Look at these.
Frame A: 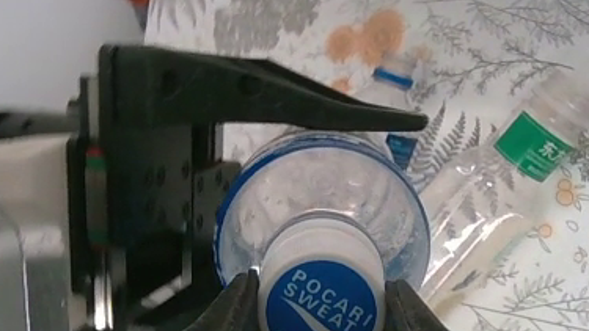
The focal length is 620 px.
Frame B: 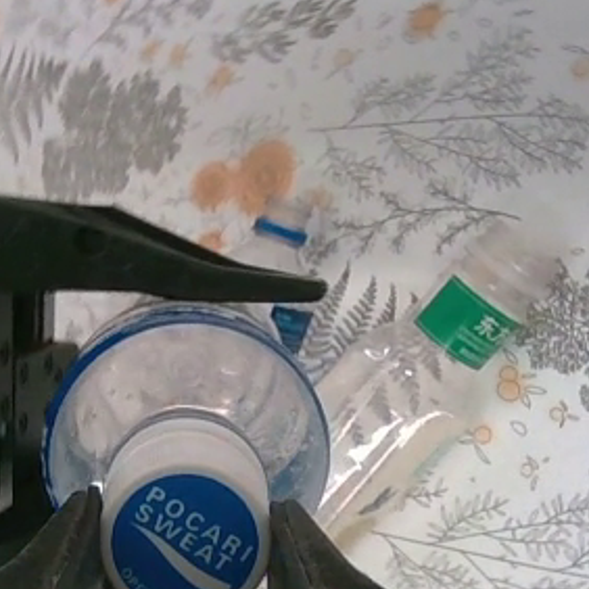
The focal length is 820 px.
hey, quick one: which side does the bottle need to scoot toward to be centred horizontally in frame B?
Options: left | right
left
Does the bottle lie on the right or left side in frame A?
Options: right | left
right
